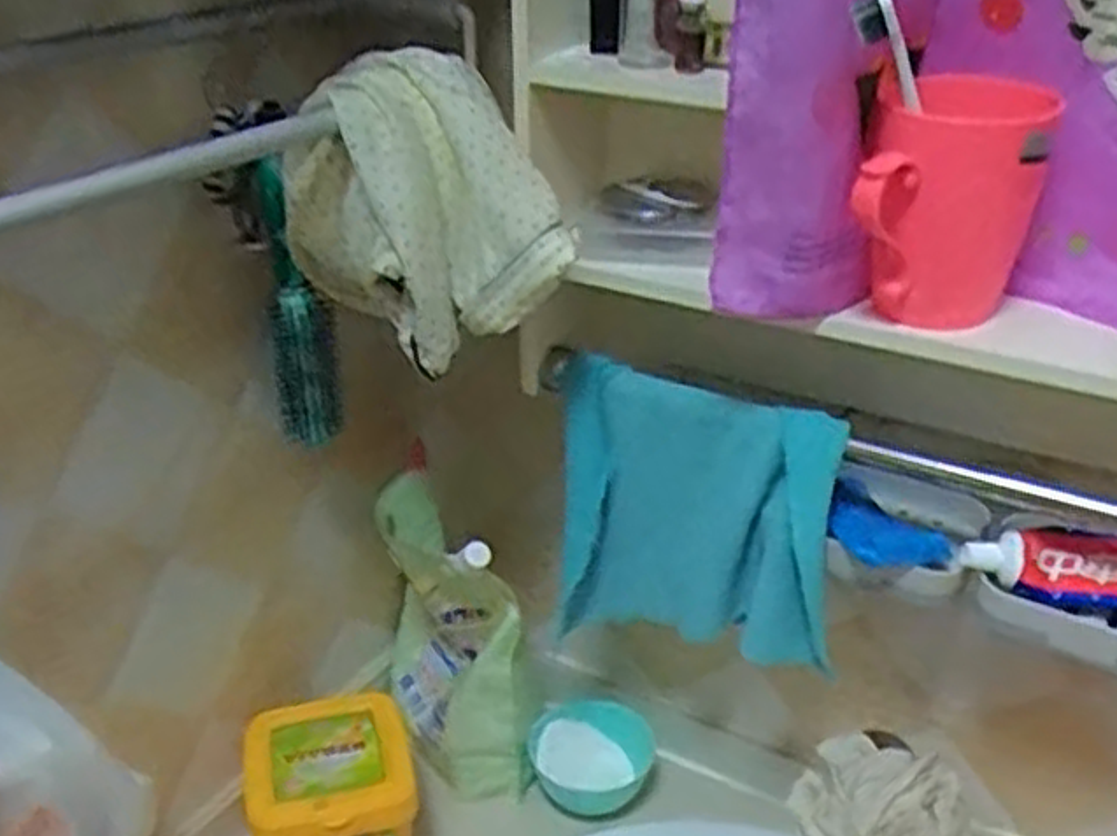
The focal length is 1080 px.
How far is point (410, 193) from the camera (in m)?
0.541
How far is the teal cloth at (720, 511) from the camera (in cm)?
68.8
